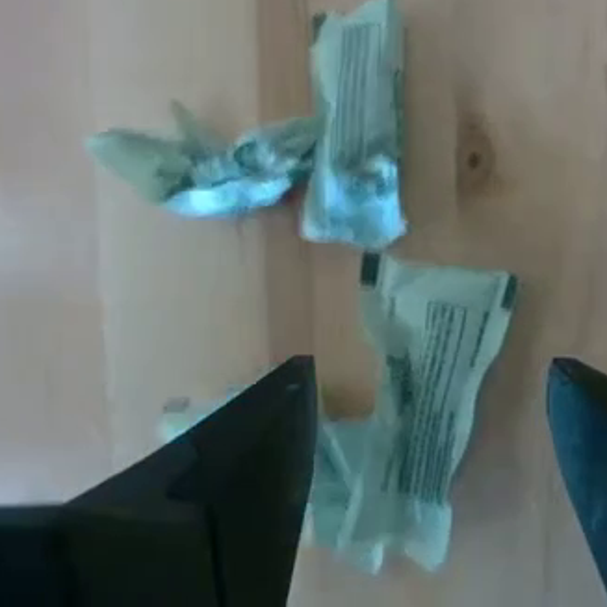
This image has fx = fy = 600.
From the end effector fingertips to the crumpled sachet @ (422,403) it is 1.5 centimetres.
